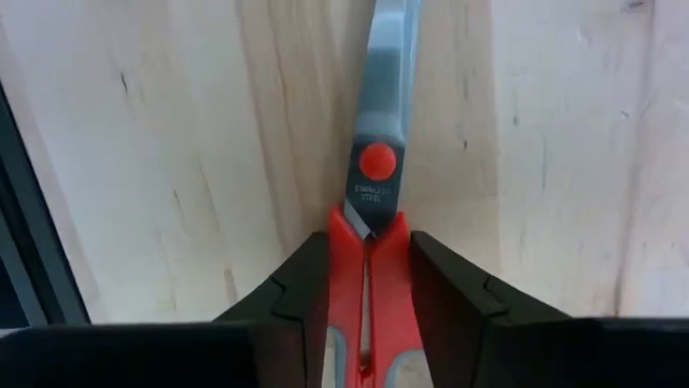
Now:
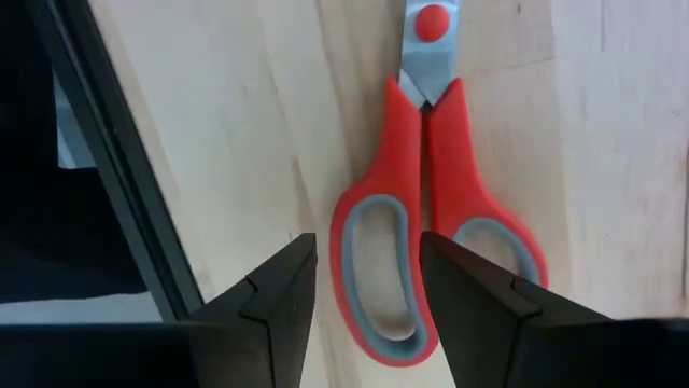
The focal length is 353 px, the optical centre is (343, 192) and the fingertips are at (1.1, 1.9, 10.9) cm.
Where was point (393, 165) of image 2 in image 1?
[331, 295]
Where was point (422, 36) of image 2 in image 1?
[368, 173]
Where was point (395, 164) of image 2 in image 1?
[334, 294]
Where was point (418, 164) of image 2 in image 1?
[357, 295]
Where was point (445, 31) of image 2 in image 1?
[390, 170]
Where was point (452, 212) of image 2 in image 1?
[389, 343]
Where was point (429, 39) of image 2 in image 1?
[374, 177]
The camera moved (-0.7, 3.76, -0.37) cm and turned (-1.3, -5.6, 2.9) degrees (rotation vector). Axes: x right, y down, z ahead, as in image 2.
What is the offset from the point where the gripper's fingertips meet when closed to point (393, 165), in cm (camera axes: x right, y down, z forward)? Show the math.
Same point in image 1: (331, 295)
Lens distortion: small
Without the rotation = (331, 295) rotated by (1.3, 5.6, -2.9) degrees = (371, 286)
Shift in y = 286 - 165 = 121 px
Pixels from centre = 286 - 192 = 94 px
Depth = (focal length * move down - pixels from centre * move ahead) / shift = (353 * 3.76 - 94 * (-0.37)) / 121 = (1327.28 - (-34.78)) / 121 = 1362.06 / 121 = 11.3 cm
Right of the camera = (x - centre x) * depth / focal length = (393 - 343) * 11.3 / 353 = 1.6 cm
Down from the camera = (y - centre y) * depth / focal length = (165 - 192) * 11.3 / 353 = -0.9 cm
From the fingertips = (right, down, depth) - fingertips = (1.6, -0.9, 11.3) - (1.1, 1.9, 10.9) = (0.5, -2.8, 0.4) cm
Between the fingers? no
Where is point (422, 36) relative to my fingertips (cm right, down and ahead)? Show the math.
Same point in image 1: (368, 173)
Lens distortion: small
Without the rotation = (368, 173) rotated by (1.3, 5.6, -2.9) degrees = (402, 163)
Shift in y = 163 - 36 = 127 px
Pixels from centre = 163 - 192 = -29 px
Depth = (focal length * move down - pixels from centre * move ahead) / shift = (353 * 3.76 - (-29) * (-0.37)) / 127 = (1327.28 - 10.73) / 127 = 1316.55 / 127 = 10.4 cm
Right of the camera = (x - centre x) * depth / focal length = (422 - 343) * 10.4 / 353 = 2.3 cm
Down from the camera = (y - centre y) * depth / focal length = (36 - 192) * 10.4 / 353 = -4.6 cm
From the fingertips = (right, down, depth) - fingertips = (2.3, -4.6, 10.4) - (1.1, 1.9, 10.9) = (1.2, -6.5, -0.5) cm
Between the fingers? no
